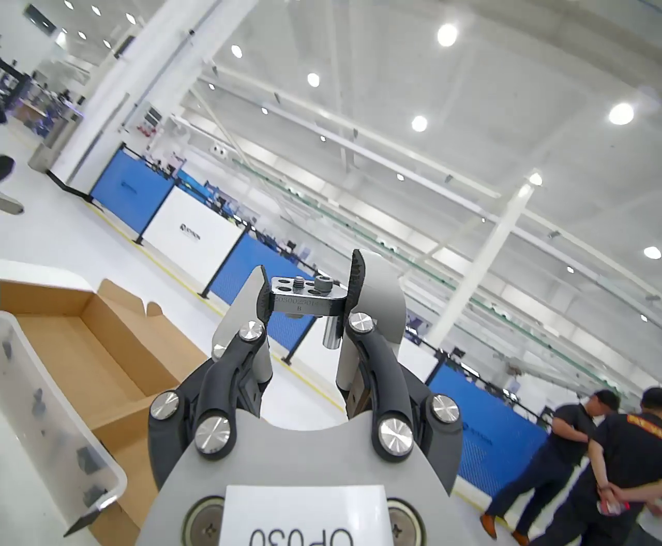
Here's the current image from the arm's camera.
Is point <493, 366> more in the foreground than the small grey metal bracket at pixel <303, 299>? Return JSON.
Answer: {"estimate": false}
camera distance: point <100, 95> less than point <360, 64>? Return JSON.
Answer: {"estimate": true}
For this image, determine the depth of point <73, 247>. Report lengths in cm. Return JSON.
Answer: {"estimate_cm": 228}
In this picture, how far from the camera is point <174, 62>, in cm? Return JSON.
Answer: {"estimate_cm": 294}
Does point <440, 370> lie beyond 500 centimeters of the camera? Return JSON.
Answer: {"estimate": false}
How far off is point <498, 503> from whoever took this picture, in cm? Return JSON.
Answer: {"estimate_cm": 203}
Calculate the distance from point <73, 247> to the small grey metal bracket at pixel <303, 299>. Report lengths in cm. Return JSON.
Answer: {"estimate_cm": 310}
